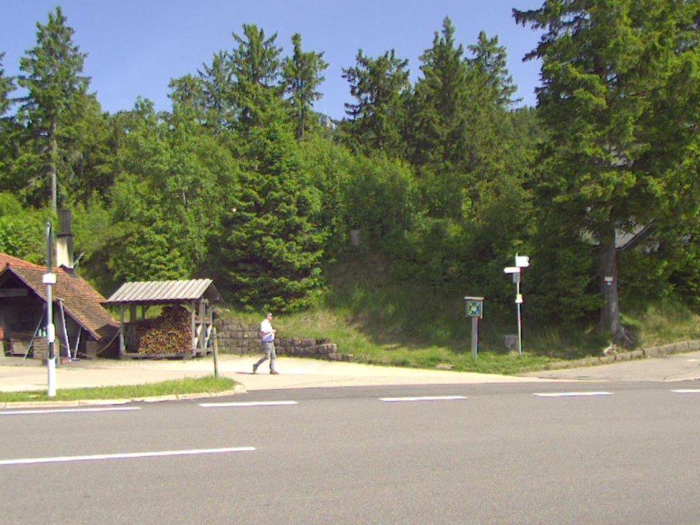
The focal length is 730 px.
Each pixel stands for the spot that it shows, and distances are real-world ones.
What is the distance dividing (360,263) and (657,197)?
11.8 meters

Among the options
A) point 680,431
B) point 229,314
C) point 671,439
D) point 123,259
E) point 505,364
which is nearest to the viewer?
point 671,439

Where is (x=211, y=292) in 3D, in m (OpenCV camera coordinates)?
(-5.50, 1.14, 28.47)

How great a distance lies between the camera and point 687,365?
20.8 m

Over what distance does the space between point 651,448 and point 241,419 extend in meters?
4.39

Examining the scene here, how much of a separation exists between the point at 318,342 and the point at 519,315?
7.16 metres

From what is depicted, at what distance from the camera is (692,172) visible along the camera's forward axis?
21.7 m

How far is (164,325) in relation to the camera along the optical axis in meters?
26.7

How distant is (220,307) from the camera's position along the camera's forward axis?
29284mm

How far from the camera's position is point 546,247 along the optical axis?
29219mm

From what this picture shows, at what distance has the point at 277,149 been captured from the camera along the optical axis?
3063 centimetres

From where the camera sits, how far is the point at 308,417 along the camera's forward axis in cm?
885

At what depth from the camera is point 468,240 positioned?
3033cm

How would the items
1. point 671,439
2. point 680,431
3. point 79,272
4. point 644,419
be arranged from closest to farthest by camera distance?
1. point 671,439
2. point 680,431
3. point 644,419
4. point 79,272

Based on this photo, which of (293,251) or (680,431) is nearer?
(680,431)

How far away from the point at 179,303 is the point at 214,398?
1823 cm

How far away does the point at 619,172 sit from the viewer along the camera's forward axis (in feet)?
72.9

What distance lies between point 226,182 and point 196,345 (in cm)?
1089

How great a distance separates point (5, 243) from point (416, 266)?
2410cm

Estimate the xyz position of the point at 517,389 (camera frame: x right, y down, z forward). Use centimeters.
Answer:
(284, 209, 1274)

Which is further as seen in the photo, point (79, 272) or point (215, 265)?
point (79, 272)

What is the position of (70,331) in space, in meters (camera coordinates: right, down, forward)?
(-11.45, 2.70, 28.84)

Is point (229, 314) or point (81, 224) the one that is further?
point (81, 224)
